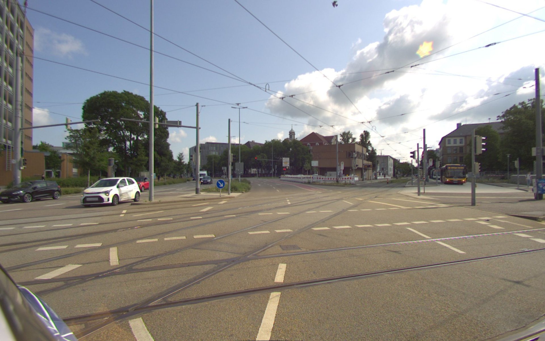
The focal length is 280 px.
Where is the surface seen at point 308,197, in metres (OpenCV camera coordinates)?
(2.83, 1.96, 20.09)

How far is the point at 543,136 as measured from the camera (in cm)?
7106

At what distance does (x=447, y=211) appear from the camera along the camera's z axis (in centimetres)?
1172

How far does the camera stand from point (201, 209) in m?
13.0

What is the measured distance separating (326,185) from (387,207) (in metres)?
29.0

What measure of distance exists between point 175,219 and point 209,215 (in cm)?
153

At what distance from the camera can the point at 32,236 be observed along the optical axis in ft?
22.3

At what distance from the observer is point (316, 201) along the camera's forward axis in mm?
16903

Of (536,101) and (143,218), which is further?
(536,101)

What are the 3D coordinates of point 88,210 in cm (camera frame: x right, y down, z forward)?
(-816, 180, 1285)

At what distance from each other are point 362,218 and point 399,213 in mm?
2374

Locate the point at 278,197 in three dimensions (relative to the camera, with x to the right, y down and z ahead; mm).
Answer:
(753, 2000, 20605)

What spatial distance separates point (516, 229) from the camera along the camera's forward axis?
8.08 metres

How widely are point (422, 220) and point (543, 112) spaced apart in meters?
87.5

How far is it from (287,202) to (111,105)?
56134mm

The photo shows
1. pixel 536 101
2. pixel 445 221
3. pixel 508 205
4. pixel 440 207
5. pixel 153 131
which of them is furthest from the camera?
pixel 536 101

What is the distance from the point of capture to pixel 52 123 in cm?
2132

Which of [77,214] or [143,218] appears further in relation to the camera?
[77,214]

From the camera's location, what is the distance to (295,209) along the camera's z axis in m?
12.8

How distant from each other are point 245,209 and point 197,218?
10.1 feet

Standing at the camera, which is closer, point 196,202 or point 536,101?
point 196,202

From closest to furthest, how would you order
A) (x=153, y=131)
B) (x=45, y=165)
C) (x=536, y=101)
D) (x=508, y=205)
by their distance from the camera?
(x=508, y=205)
(x=45, y=165)
(x=153, y=131)
(x=536, y=101)

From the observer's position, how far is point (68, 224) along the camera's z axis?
28.0ft
